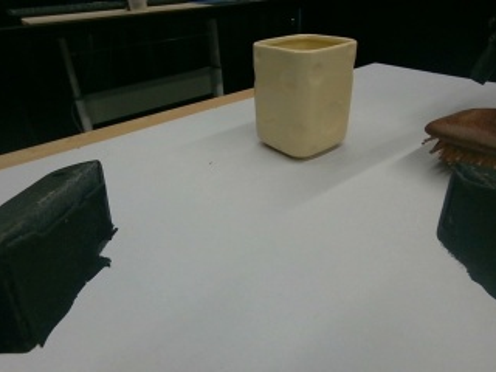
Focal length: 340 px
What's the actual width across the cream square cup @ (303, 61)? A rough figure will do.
about 98mm
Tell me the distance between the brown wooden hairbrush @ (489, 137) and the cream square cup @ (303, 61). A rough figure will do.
about 180mm
